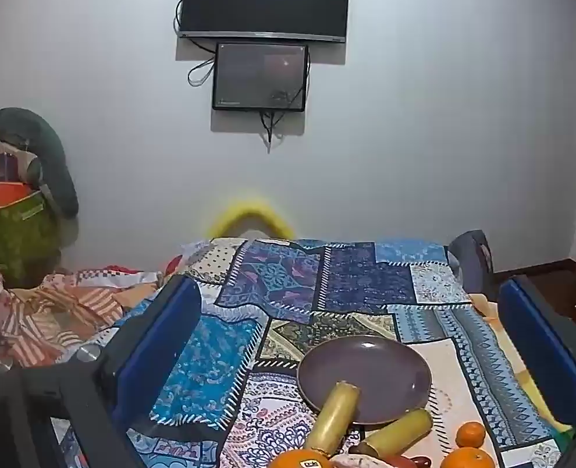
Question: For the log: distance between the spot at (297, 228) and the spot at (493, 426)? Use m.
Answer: 1.34 metres

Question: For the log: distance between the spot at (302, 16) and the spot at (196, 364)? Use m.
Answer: 1.36 metres

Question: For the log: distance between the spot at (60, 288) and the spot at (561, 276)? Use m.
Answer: 2.65 metres

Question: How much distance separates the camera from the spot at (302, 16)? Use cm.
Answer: 129 centimetres

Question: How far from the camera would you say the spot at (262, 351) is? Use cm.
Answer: 57 centimetres

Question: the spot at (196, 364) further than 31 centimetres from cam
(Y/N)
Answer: Y

